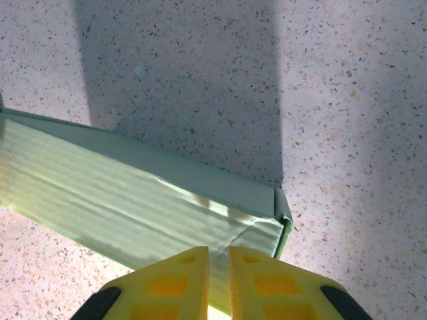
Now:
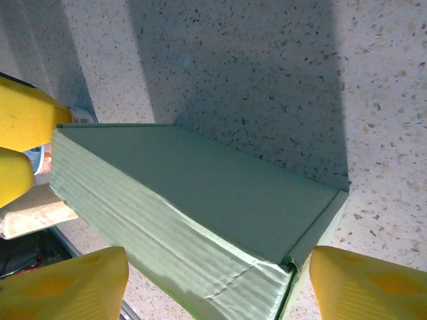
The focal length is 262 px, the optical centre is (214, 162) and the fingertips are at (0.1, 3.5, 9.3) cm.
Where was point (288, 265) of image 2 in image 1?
[280, 220]
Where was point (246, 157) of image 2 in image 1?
[194, 162]
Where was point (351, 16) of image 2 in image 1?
[286, 61]
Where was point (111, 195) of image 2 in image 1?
[83, 182]
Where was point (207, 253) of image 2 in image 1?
[205, 223]
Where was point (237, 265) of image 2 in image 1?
[235, 229]
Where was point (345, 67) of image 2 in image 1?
[280, 97]
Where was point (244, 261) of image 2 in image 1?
[242, 223]
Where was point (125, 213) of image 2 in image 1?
[102, 200]
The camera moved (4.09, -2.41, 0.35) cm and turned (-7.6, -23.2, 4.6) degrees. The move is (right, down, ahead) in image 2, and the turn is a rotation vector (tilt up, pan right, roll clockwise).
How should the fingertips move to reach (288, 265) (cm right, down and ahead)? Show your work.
Match in image 1: (280, 220)
Lens distortion: small
Corrected for the turn = (280, 220) rotated by (7.6, 23.2, -4.6) degrees = (415, 181)
Parallax in x = 415 - 288 = 127 px
Pixels from centre = 415 - 214 = 201 px
Depth = (focal length × move right - pixels from centre × move ahead) / parallax = (262 × 4.09 - 201 × 0.35) / 127 = (1071.58 - 70.35) / 127 = 1001.23 / 127 = 7.9 cm
Right of the camera = (x - centre x) × depth / focal length = (288 - 214) × 7.9 / 262 = 2.2 cm
Down from the camera = (y - centre y) × depth / focal length = (265 - 162) × 7.9 / 262 = 3.1 cm
From the fingertips = (right, down, depth) - fingertips = (2.2, 3.1, 7.9) - (0.1, 3.5, 9.3) = (2.1, -0.4, -1.4) cm
Between the fingers? maybe
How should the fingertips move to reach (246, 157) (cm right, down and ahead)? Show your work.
Match in image 1: (194, 162)
Lens distortion: small
Corrected for the turn = (194, 162) rotated by (7.6, 23.2, -4.6) degrees = (302, 123)
Parallax in x = 302 - 246 = 56 px
Pixels from centre = 302 - 214 = 88 px
Depth = (focal length × move right - pixels from centre × move ahead) / parallax = (262 × 4.09 - 88 × 0.35) / 56 = (1071.58 - 30.8) / 56 = 1040.78 / 56 = 18.6 cm
Right of the camera = (x - centre x) × depth / focal length = (246 - 214) × 18.6 / 262 = 2.3 cm
Down from the camera = (y - centre y) × depth / focal length = (157 - 162) × 18.6 / 262 = -0.4 cm
From the fingertips = (right, down, depth) - fingertips = (2.3, -0.4, 18.6) - (0.1, 3.5, 9.3) = (2.2, -3.9, 9.3) cm
Between the fingers? no
